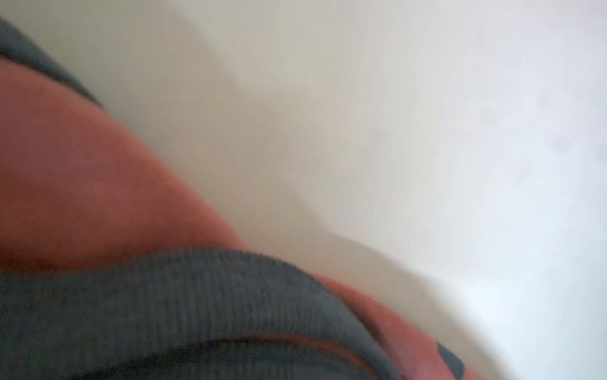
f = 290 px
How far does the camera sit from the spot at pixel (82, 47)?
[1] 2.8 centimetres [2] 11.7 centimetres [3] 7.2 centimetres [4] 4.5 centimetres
[3]
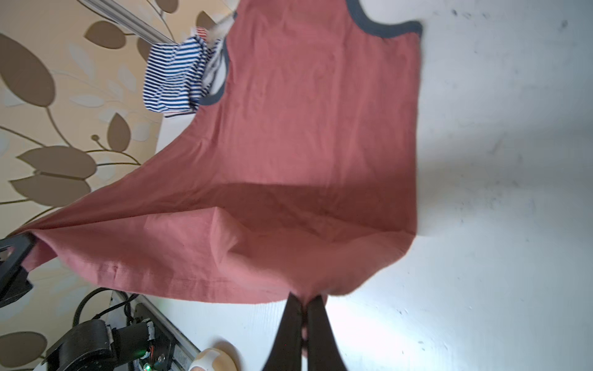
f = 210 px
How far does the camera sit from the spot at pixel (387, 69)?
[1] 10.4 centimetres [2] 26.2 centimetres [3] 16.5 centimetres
[2]
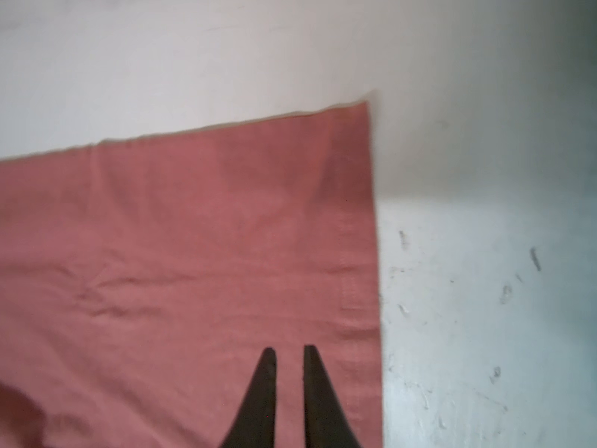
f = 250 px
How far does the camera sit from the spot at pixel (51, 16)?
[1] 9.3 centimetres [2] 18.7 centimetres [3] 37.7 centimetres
[2]
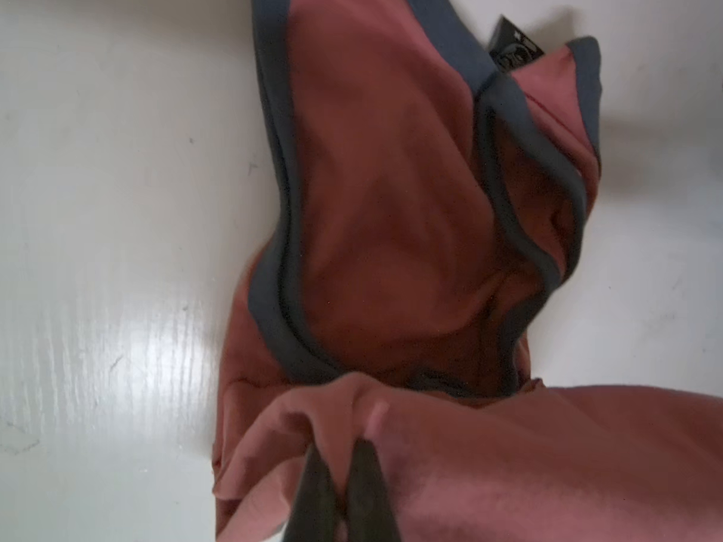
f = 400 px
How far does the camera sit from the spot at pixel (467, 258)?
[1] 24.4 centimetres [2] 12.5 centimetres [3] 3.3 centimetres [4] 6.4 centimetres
[1]
